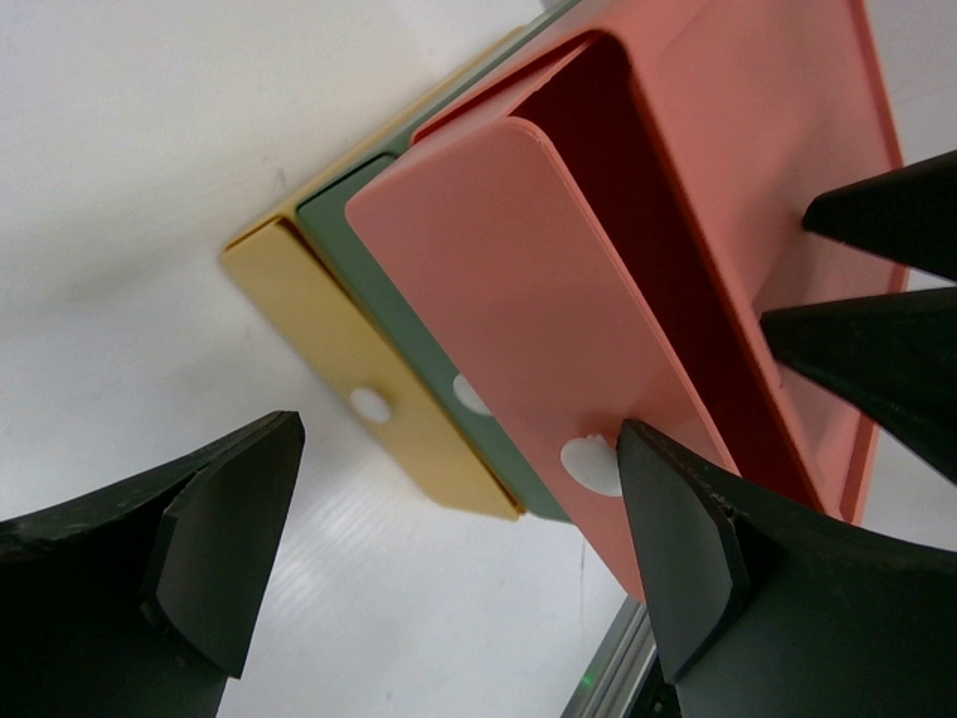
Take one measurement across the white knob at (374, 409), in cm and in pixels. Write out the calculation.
True size ≈ 2.1 cm
Endpoints: (355, 389), (386, 421)
Apparent size = sqrt((386 - 355)^2 + (421 - 389)^2) = 45 px
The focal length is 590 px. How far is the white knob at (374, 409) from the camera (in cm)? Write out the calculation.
Depth = focal length * true size / apparent size = 590 * 2.1 / 45 = 27.5 cm
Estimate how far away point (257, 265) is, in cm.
25.0
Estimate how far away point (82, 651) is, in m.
0.068
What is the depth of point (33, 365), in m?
0.222
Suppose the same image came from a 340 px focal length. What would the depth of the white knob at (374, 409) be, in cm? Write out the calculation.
Depth = focal length * true size / apparent size = 340 * 2.1 / 45 = 15.9 cm
